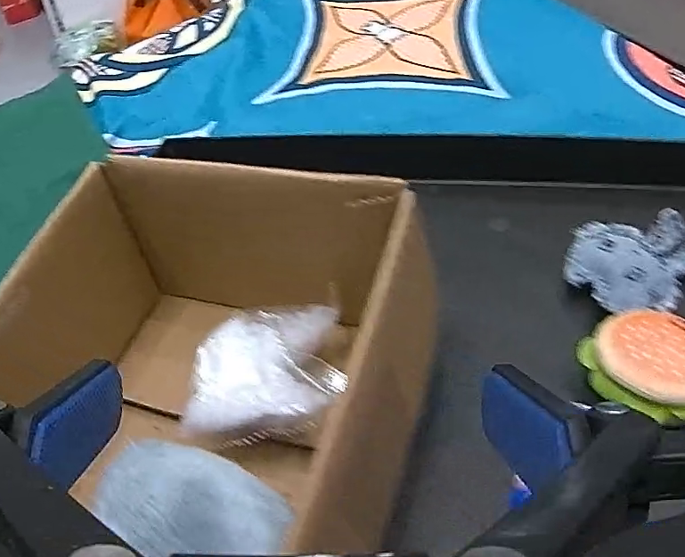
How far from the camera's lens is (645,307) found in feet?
0.97

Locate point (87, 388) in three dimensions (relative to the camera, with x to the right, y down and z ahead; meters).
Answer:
(-0.046, 0.021, 0.113)

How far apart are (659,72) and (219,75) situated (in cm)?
35.6

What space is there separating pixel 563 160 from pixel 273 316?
0.634 ft

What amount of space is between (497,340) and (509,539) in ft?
0.87

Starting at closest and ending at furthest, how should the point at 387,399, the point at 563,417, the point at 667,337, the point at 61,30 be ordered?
the point at 563,417 < the point at 387,399 < the point at 667,337 < the point at 61,30

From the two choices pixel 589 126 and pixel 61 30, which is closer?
pixel 589 126

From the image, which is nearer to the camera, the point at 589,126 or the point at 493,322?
the point at 493,322

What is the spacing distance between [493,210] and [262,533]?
0.25 meters

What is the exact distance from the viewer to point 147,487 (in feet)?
0.61

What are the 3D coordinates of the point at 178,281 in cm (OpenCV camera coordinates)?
(-8.8, 0.2, 35.0)

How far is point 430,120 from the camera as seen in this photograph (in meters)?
0.45

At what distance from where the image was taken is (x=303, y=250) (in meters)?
0.30

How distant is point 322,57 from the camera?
534 millimetres

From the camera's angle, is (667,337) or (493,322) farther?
(493,322)

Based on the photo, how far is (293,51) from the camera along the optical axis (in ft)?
1.80

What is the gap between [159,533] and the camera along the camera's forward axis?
17.1 centimetres

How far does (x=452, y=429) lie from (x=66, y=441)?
0.715 feet

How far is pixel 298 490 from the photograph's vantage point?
27.6 cm

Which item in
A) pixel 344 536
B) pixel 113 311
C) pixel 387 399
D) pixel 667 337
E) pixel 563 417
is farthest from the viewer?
pixel 113 311

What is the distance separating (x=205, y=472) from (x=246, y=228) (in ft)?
0.45

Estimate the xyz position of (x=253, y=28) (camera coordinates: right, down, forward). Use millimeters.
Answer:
(-81, -229, 576)

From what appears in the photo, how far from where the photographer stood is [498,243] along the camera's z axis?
0.36 m
